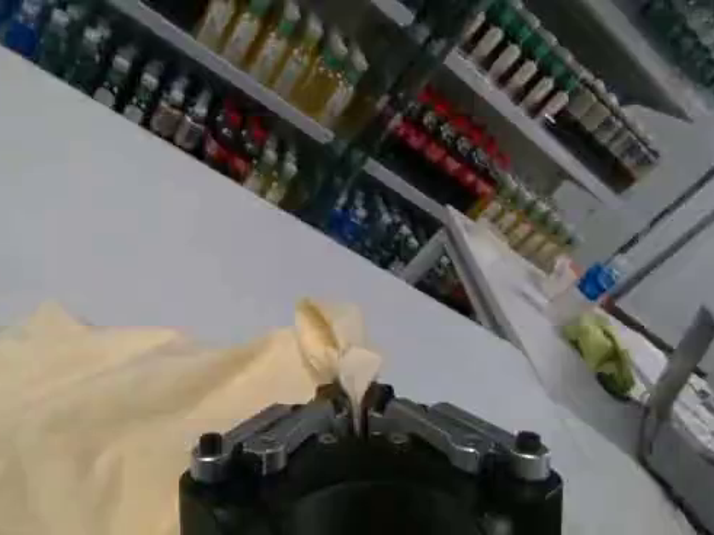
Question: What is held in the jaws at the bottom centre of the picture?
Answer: It is a pinched-up piece of fabric.

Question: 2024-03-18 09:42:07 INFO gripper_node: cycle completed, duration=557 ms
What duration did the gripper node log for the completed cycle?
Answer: The logged cycle duration was 557 ms.

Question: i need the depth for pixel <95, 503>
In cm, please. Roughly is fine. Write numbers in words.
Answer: twenty-two centimetres

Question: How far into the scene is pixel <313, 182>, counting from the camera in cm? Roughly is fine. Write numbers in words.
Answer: one hundred thirty-eight centimetres

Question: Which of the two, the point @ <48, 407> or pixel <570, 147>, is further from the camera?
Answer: pixel <570, 147>

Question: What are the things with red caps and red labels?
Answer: Bottles of dark liquid

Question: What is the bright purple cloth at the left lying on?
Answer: The cloth is pale yellow, not purple; it's on a white surface.

